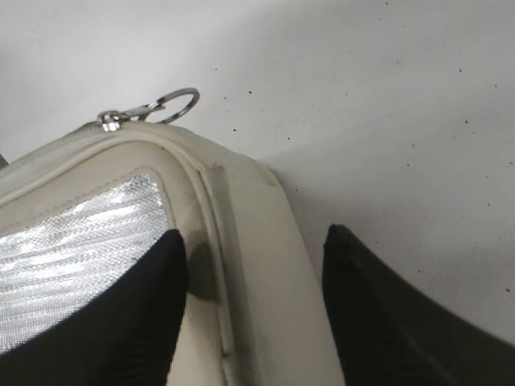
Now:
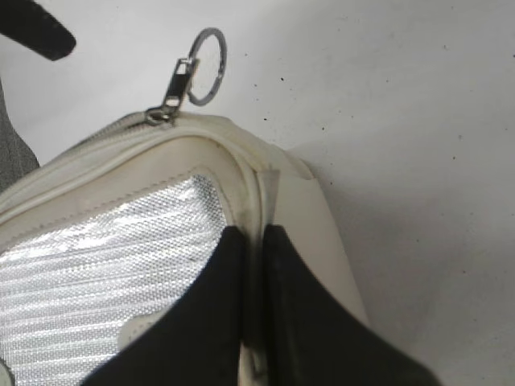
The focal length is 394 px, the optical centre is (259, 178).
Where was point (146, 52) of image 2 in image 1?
[121, 67]
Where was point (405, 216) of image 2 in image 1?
[365, 220]
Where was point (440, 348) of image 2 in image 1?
hidden
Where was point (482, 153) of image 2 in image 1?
[433, 160]
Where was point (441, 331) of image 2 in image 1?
hidden
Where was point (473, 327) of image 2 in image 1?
hidden
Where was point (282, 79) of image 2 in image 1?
[249, 92]
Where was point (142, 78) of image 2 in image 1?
[117, 91]
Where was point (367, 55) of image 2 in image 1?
[328, 69]
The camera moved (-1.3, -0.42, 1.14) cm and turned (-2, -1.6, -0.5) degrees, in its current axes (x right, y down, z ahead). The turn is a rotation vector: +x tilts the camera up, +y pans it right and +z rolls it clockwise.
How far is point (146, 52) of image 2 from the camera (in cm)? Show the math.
Match in image 1: (121, 67)
Lens distortion: small
Without the rotation = (121, 67) rotated by (2, 1.6, 0.5) degrees = (133, 52)
Disparity in x = 133 - 146 = -13 px
Pixels from centre = 133 - 259 = -126 px
Depth = (focal length × move right - pixels from centre × move ahead) / disparity = (394 × (-1.3) - (-126) × 1.14) / (-13) = (-512.2 - (-143.64)) / (-13) = -368.56 / (-13) = 28.4 cm
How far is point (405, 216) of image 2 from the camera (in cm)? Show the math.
Match in image 1: (365, 220)
Lens distortion: small
Without the rotation = (365, 220) rotated by (2, 1.6, 0.5) degrees = (376, 207)
Disparity in x = 376 - 405 = -29 px
Pixels from centre = 376 - 259 = 117 px
Depth = (focal length × move right - pixels from centre × move ahead) / disparity = (394 × (-1.3) - 117 × 1.14) / (-29) = (-512.2 - 133.38) / (-29) = -645.58 / (-29) = 22.3 cm
